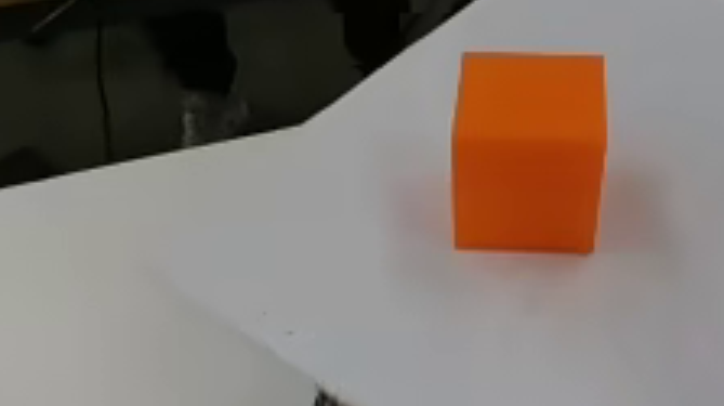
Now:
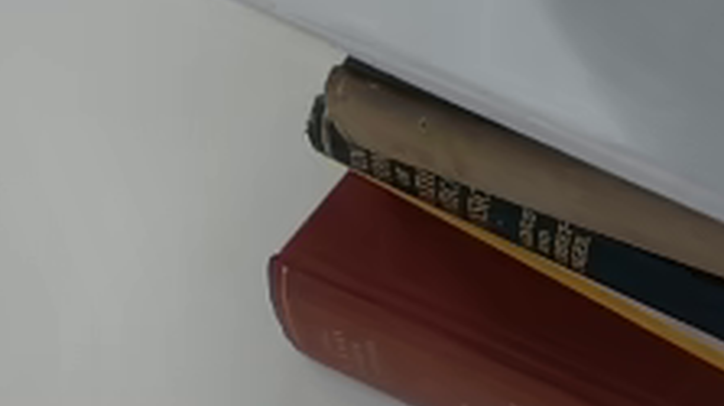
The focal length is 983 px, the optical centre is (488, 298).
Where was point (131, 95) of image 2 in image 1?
[153, 321]
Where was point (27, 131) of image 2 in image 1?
[62, 343]
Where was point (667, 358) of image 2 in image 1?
out of view
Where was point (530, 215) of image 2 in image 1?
out of view
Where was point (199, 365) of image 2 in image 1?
out of view
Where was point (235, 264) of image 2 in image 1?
out of view
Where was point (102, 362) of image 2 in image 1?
out of view
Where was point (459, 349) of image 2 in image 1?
out of view
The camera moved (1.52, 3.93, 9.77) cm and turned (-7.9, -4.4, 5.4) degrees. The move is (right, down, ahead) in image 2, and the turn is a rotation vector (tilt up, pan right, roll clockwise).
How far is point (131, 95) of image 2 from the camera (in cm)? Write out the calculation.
Same point in image 1: (153, 321)
Lens distortion: small
Without the rotation = (153, 321) rotated by (7.9, 4.4, -5.4) degrees = (231, 214)
Shift in y = 214 - 95 = 119 px
Pixels from centre = 214 - 298 = -84 px
Depth = (focal length * move down - pixels from centre * move ahead) / shift = (983 * 3.93 - (-84) * 9.77) / 119 = (3863.19 - (-820.68)) / 119 = 4683.87 / 119 = 39.4 cm
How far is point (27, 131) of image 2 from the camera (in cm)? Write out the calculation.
Same point in image 1: (62, 343)
Lens distortion: small
Without the rotation = (62, 343) rotated by (7.9, 4.4, -5.4) degrees = (148, 243)
Shift in x = 148 - 27 = 121 px
Pixels from centre = 148 - 488 = -340 px
Depth = (focal length * move right - pixels from centre * move ahead) / shift = (983 * 1.52 - (-340) * 9.77) / 121 = (1494.16 - (-3321.8)) / 121 = 4815.96 / 121 = 39.8 cm
